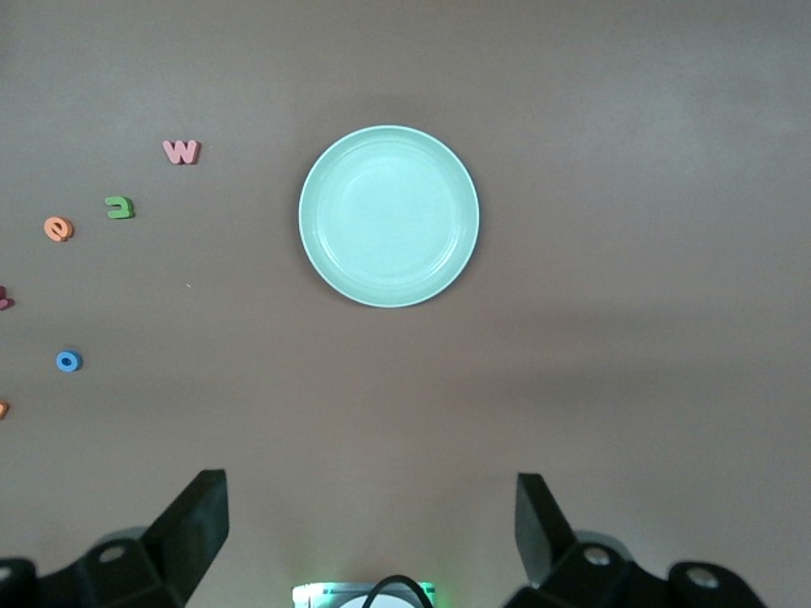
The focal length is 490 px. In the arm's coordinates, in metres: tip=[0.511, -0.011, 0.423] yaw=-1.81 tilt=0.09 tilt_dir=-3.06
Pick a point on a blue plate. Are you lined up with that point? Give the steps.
Blue plate: at (389, 203)
Spot straight below the gripper: (385, 287)
Error right in the image ~ 0.006 m
Error up in the image ~ 0.095 m
Image right, in the arm's axes = (cos(yaw), sin(yaw)) = (cos(-1.81), sin(-1.81)) = (-0.237, -0.972)
Image up, in the arm's axes = (-sin(yaw), cos(yaw)) = (0.972, -0.237)
Move = error right * image right + error up * image up = 0.006 * (-0.237, -0.972) + 0.095 * (0.972, -0.237) = (0.091, -0.028) m
New position = tip + move = (0.511, -0.011) + (0.091, -0.028) = (0.602, -0.039) m
Distance to move = sqrt(0.091**2 + (-0.028)**2) = 0.095 m
Lined up (within 0.02 m)? 0.095 >= 0.02, so no
